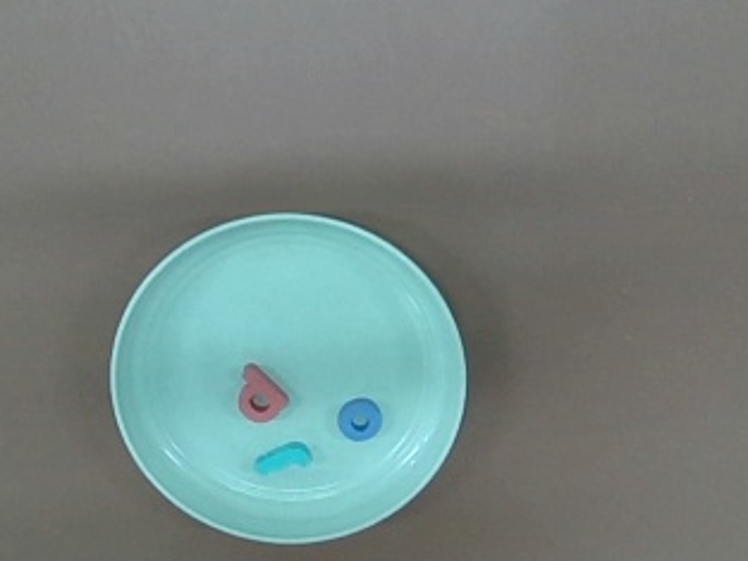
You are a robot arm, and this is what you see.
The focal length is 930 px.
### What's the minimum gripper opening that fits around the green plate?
I'd estimate 0.197 metres.

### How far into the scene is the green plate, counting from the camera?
The green plate sits about 0.527 metres away.

